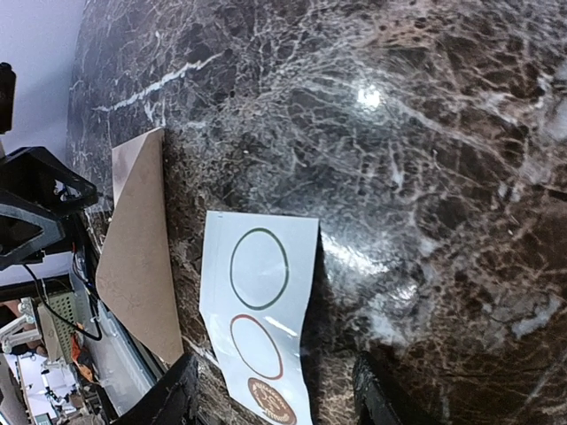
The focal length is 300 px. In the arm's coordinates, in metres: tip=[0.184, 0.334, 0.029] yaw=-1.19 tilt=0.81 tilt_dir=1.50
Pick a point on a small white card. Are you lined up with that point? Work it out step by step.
Small white card: at (259, 257)
Where the gripper would land if it went straight down: (314, 343)
Offset right in the image ≈ -0.027 m
Offset up in the image ≈ 0.030 m
Image right, in the arm's axes = (cos(yaw), sin(yaw)) = (cos(-1.19), sin(-1.19)) = (0.372, -0.928)
Image up, in the arm's axes = (-sin(yaw), cos(yaw)) = (0.928, 0.372)
Move = offset right * image right + offset up * image up = -0.027 * (0.372, -0.928) + 0.030 * (0.928, 0.372) = (0.018, 0.036) m
New position = tip + move = (0.184, 0.334) + (0.018, 0.036) = (0.202, 0.370) m
Distance to move = sqrt(0.018^2 + 0.036^2) = 0.040 m
Lined up (within 0.02 m)? 0.040 >= 0.02, so no
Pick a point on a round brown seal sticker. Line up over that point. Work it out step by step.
Round brown seal sticker: at (268, 398)
Where the gripper would land if it went straight down: (314, 343)
Offset right in the image ≈ -0.025 m
Offset up in the image ≈ -0.045 m
Image right, in the arm's axes = (cos(yaw), sin(yaw)) = (cos(-1.19), sin(-1.19)) = (0.372, -0.928)
Image up, in the arm's axes = (-sin(yaw), cos(yaw)) = (0.928, 0.372)
Move = offset right * image right + offset up * image up = -0.025 * (0.372, -0.928) + (-0.045) * (0.928, 0.372) = (-0.051, 0.006) m
New position = tip + move = (0.184, 0.334) + (-0.051, 0.006) = (0.133, 0.340) m
Distance to move = sqrt((-0.051)^2 + 0.006^2) = 0.051 m
Lined up before the move (within 0.02 m)? 0.051 >= 0.02, so no
